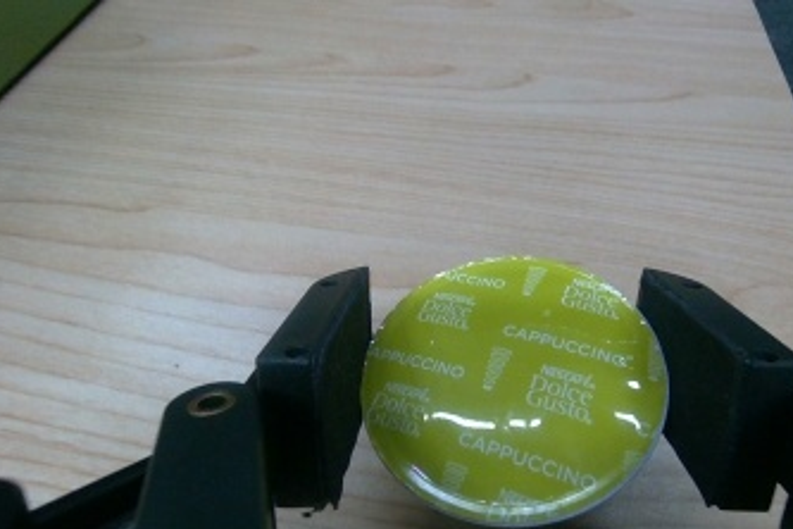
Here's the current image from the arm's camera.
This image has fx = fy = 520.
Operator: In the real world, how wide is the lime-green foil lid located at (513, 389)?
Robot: approximately 45 mm
